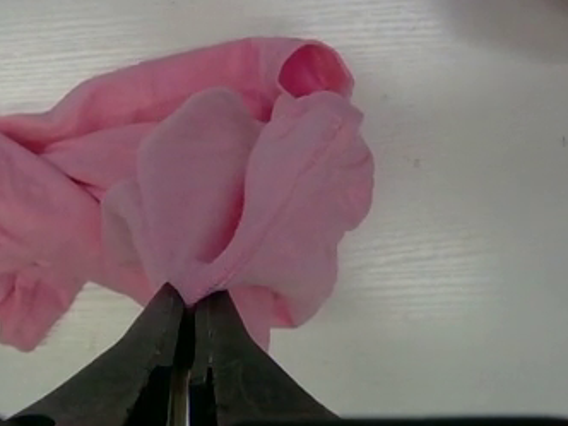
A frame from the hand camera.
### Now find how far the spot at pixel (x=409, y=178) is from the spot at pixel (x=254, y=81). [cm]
about 11.3 centimetres

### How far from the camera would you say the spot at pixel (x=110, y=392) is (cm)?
about 8.4 centimetres

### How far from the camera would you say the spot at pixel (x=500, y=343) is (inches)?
about 17.6 inches

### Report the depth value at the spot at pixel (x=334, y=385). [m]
about 0.445 metres

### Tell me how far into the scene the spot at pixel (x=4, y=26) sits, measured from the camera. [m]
about 0.390 metres

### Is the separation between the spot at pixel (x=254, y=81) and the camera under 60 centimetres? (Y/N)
Y

